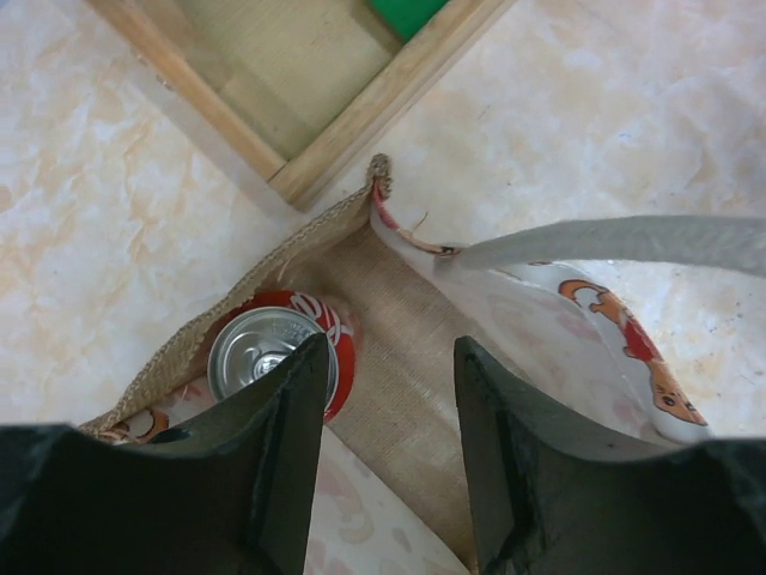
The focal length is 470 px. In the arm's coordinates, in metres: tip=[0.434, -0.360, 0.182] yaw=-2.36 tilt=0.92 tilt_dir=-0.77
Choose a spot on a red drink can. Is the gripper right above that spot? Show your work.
Red drink can: pixel (269, 350)
Going straight down, the gripper lands at: (402, 328)
Offset right in the image ≈ -0.052 m
Offset up in the image ≈ -0.004 m
Image right, in the arm's axes = (cos(yaw), sin(yaw)) = (cos(-2.36), sin(-2.36)) = (-0.710, -0.704)
Image up, in the arm's axes = (-sin(yaw), cos(yaw)) = (0.704, -0.710)
Move = offset right × image right + offset up × image up = -0.052 × (-0.710, -0.704) + (-0.004) × (0.704, -0.710) = (0.034, 0.039) m
Goal = tip + move = (0.434, -0.360) + (0.034, 0.039) = (0.468, -0.321) m
Length of the move = √(0.034² + 0.039²) = 0.052 m
Lined up (within 0.02 m)? 0.052 ≥ 0.02, so no
